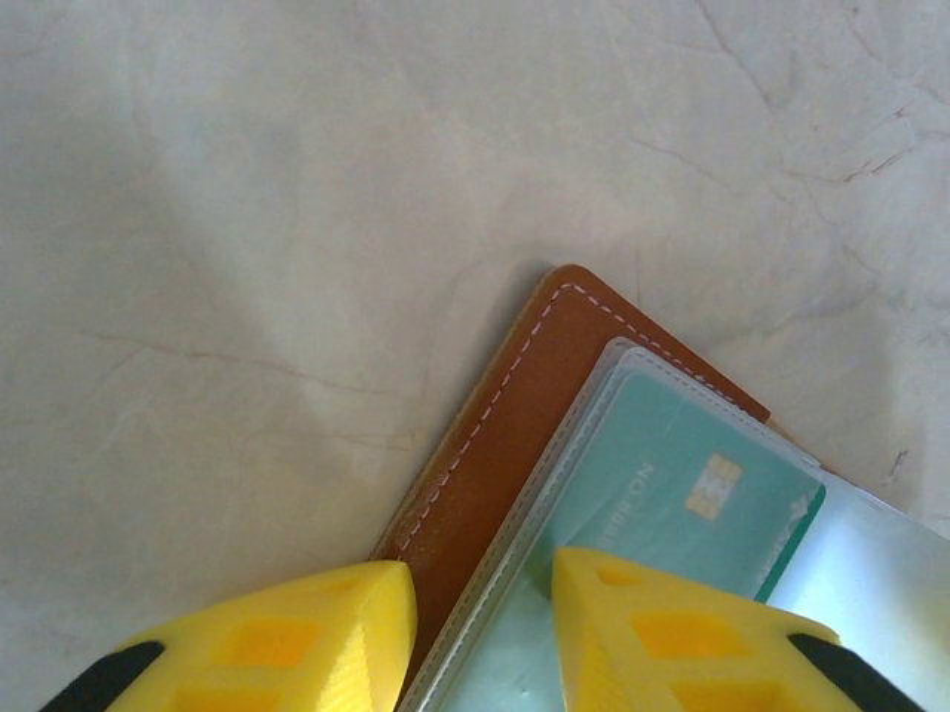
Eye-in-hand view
To centre the teal-green card near (676, 484), which direction would be counterproductive to pan, right or left?
Left
If you kept only the pixel columns with index below width / 2, would the teal-green card near (676, 484) still be visible?
No
